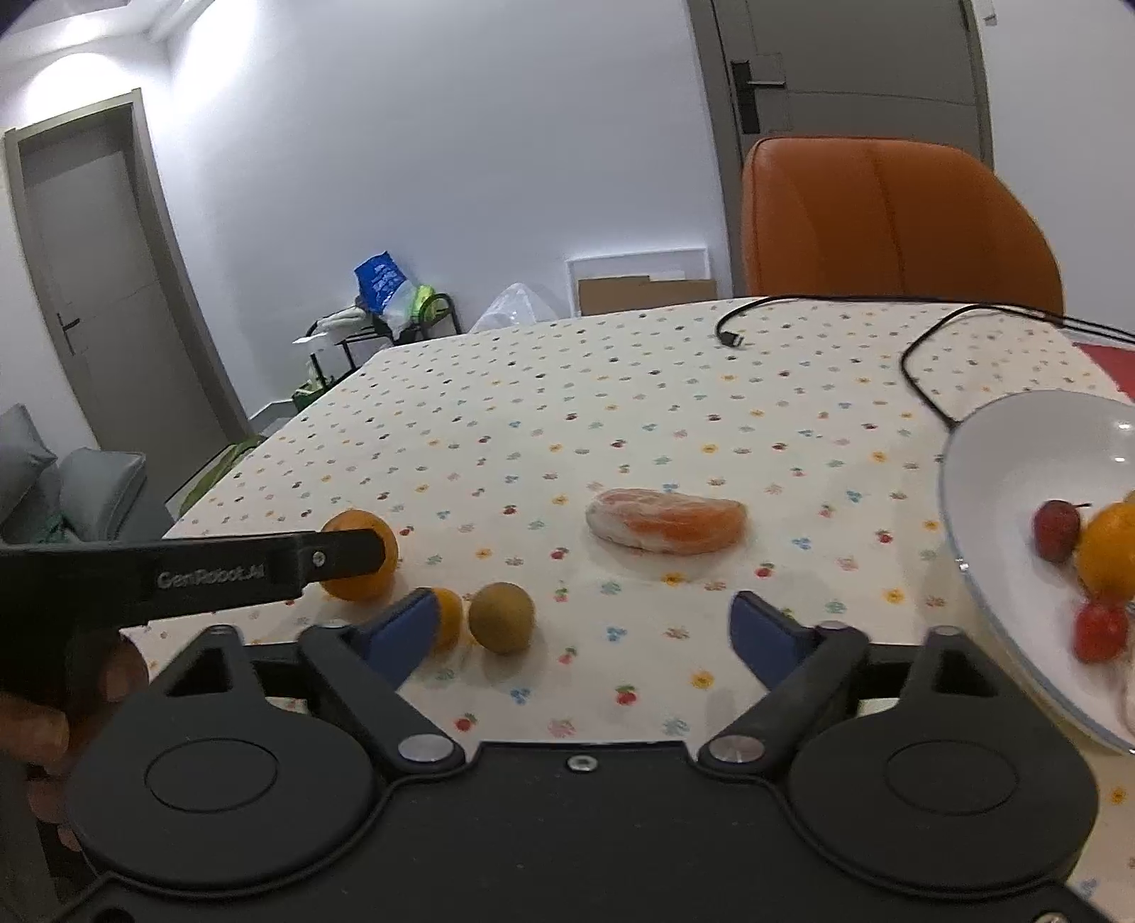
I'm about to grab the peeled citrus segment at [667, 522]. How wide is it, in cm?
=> 2.6
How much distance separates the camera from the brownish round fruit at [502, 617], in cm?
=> 18.3
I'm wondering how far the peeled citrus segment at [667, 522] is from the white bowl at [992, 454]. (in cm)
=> 15.0
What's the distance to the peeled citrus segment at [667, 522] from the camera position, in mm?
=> 210
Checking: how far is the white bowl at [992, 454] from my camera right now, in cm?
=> 18.0
